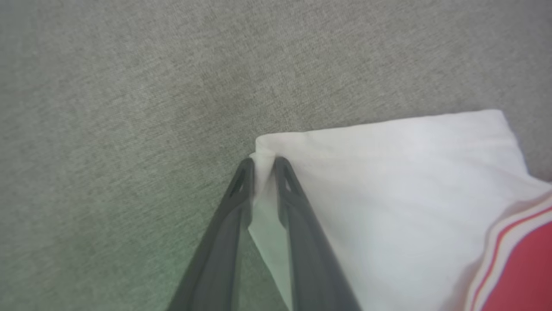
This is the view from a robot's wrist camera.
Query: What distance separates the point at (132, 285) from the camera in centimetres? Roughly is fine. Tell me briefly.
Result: About 9 cm.
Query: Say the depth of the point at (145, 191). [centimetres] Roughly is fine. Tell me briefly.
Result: It's about 9 cm away.
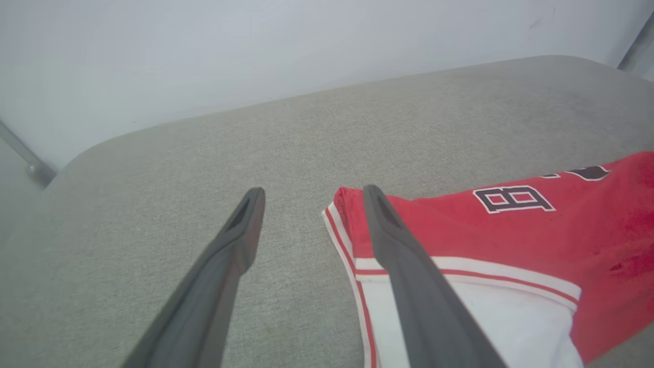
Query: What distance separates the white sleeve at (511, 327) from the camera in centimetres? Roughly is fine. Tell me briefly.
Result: About 16 cm.
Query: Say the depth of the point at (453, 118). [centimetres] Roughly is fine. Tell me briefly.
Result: It's about 36 cm away.
